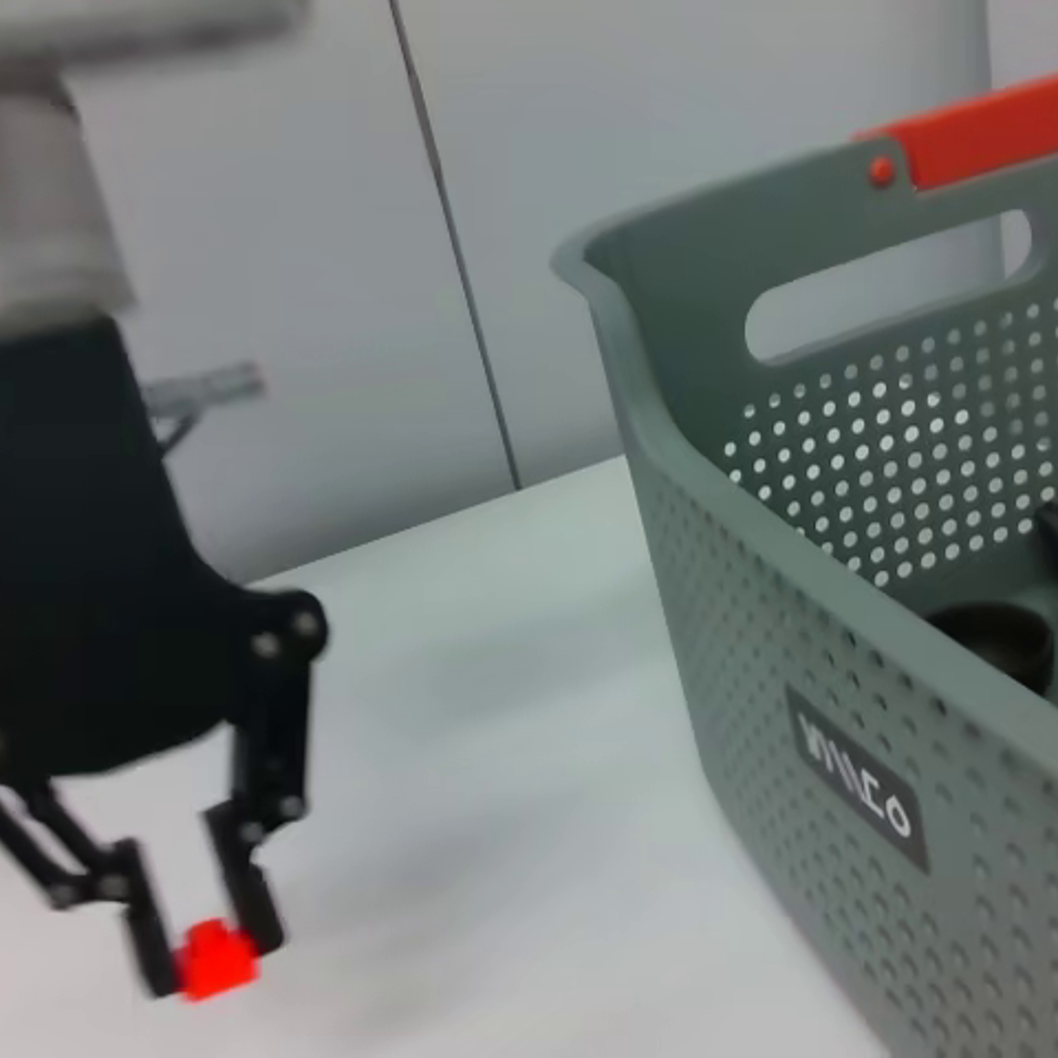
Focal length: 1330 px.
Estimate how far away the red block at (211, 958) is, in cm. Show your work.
Real span ≈ 2.0 cm
Opposite edges: (177, 970), (252, 945)
Span in pixels = √((252 - 177)² + (970 - 945)²) = 79 px
Depth = focal length · real span / span in pixels = 1330 · 2.0 / 79 = 33.7 cm
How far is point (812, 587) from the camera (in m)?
0.266
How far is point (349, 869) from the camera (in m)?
0.464
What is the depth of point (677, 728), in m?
0.493
